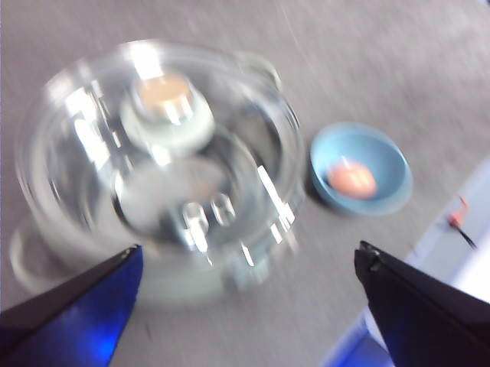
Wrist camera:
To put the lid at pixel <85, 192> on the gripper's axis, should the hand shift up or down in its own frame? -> down
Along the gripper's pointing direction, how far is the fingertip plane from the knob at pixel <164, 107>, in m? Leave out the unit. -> 0.145
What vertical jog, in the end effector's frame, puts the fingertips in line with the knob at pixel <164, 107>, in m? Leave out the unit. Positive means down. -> -0.035
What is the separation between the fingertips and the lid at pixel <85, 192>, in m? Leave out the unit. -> 0.262
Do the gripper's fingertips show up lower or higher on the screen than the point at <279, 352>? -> higher
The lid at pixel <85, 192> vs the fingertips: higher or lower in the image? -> higher
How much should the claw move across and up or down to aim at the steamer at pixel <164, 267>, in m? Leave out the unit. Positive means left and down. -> [0.064, 0.079]
